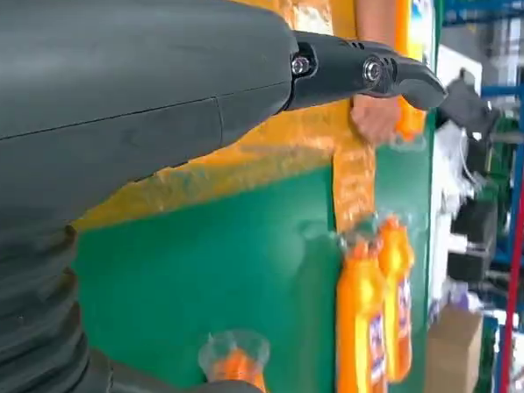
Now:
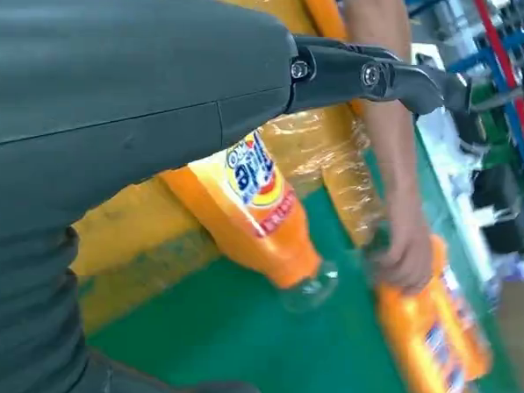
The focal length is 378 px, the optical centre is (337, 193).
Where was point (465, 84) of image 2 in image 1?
[493, 117]
